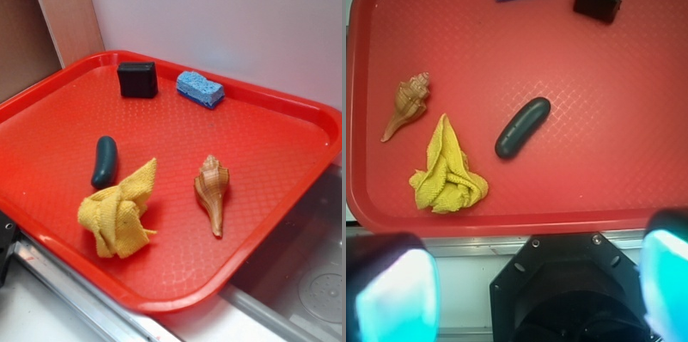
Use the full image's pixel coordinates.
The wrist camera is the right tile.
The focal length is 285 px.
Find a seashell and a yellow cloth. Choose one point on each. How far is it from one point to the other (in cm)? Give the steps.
Seashell: at (408, 106), depth ≈ 28.0 cm
Yellow cloth: at (446, 169), depth ≈ 26.4 cm
Offset in the image plane ≈ 7.7 cm
Depth offset = 28.0 − 26.4 = 1.6 cm
Straight-line distance = √(offset in the image plane² + depth offset²) = √(7.7² + 1.6²) = 7.9 cm
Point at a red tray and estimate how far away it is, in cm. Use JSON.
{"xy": [660, 114], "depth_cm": 29.7}
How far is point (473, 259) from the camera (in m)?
0.282
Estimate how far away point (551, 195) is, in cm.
28.7
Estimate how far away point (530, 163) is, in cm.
28.9
